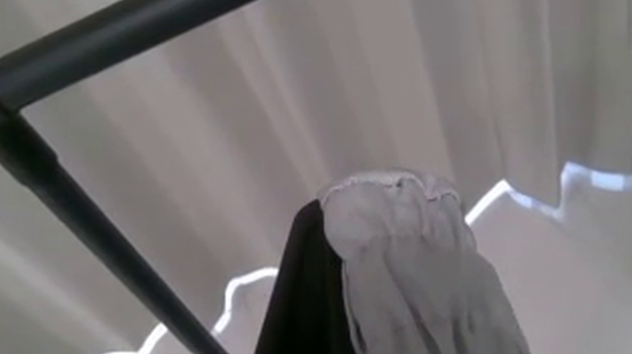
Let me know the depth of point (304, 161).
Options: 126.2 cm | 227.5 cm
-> 126.2 cm
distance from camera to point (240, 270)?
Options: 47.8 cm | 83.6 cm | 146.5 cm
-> 146.5 cm
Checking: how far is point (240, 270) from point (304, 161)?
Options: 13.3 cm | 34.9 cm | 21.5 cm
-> 34.9 cm
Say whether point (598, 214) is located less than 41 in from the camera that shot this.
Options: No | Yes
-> No
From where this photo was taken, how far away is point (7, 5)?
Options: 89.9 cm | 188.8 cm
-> 89.9 cm
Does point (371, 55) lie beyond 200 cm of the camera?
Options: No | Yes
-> No
